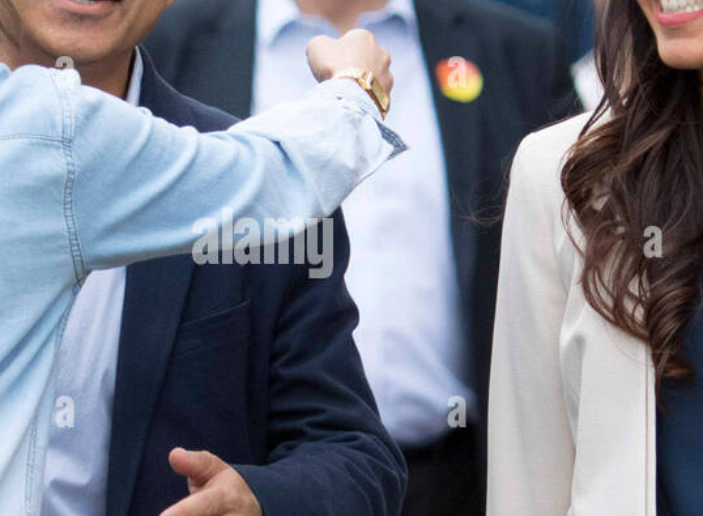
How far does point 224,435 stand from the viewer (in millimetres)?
3101

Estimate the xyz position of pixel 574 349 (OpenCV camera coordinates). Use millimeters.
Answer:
(288, 118, 3085)

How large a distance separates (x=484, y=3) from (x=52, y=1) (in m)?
2.19

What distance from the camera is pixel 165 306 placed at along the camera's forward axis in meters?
3.06

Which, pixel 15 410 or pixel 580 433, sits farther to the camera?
pixel 580 433

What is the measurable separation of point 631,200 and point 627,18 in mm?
303

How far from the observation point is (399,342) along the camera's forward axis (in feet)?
15.6

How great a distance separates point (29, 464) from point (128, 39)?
0.84 metres

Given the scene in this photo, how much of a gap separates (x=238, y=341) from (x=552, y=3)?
720 cm

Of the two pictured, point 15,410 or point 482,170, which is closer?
point 15,410

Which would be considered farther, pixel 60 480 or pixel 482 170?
pixel 482 170

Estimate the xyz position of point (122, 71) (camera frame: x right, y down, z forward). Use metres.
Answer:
(-0.32, -0.26, 3.29)

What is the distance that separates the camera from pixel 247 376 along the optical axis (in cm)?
313

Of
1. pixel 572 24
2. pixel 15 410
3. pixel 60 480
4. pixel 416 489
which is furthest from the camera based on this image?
pixel 572 24

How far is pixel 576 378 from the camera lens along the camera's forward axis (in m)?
3.09

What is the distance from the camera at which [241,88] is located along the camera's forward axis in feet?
16.4

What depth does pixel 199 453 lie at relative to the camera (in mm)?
2763

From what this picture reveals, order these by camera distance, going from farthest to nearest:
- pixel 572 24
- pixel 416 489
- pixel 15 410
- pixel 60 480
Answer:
pixel 572 24 → pixel 416 489 → pixel 60 480 → pixel 15 410

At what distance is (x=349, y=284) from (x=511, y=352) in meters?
1.61

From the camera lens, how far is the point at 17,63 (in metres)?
3.24

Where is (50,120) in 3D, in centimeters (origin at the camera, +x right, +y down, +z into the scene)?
(-31, -14, 247)

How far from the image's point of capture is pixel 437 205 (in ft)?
16.0

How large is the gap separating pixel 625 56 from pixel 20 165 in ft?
3.59
